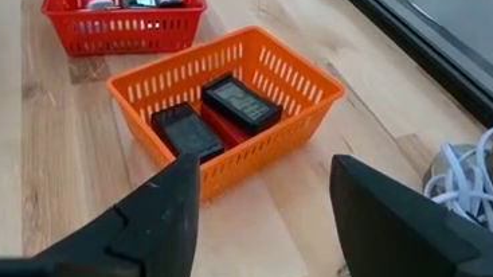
To reach the orange basket at x=163, y=84 from the image centre, should the gripper move away from or towards the image's right edge? Answer: away from
Before grasping, the arm should get the orange basket at x=163, y=84 into the image centre. Should the camera yaw right or left? Answer: left
